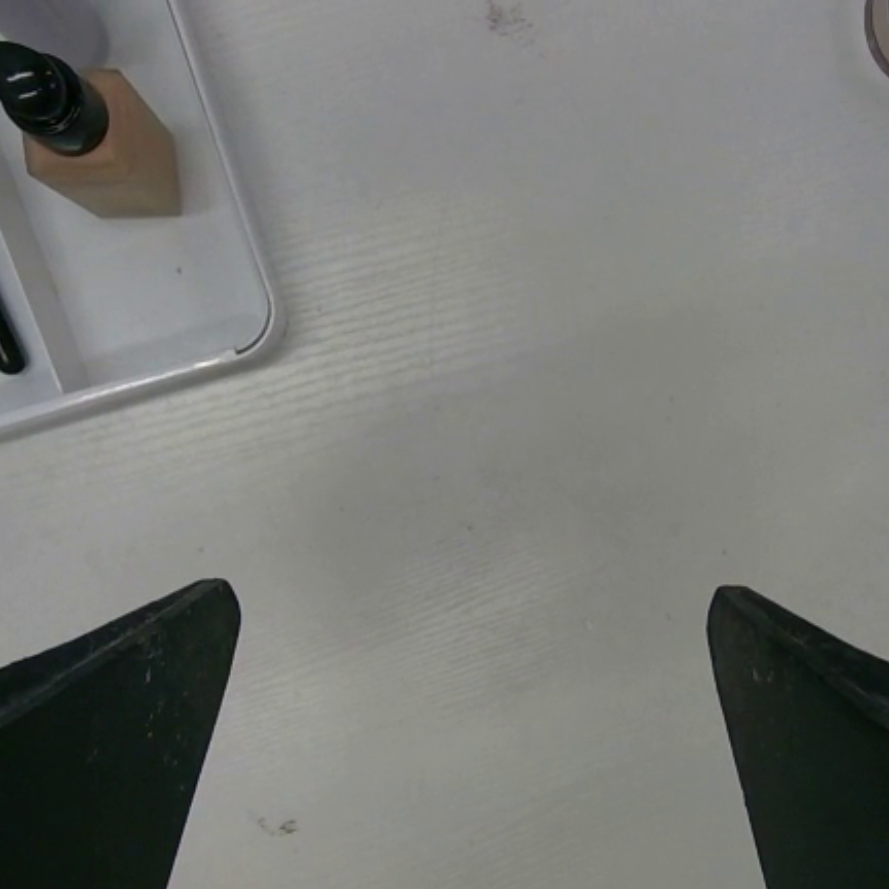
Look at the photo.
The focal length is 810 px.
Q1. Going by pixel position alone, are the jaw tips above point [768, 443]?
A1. no

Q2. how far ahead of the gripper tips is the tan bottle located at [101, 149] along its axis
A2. 16 centimeters

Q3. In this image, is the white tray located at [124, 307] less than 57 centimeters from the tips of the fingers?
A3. yes

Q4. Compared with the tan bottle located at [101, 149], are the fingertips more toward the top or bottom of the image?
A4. bottom

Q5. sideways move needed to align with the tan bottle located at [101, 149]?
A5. left by 12 centimeters

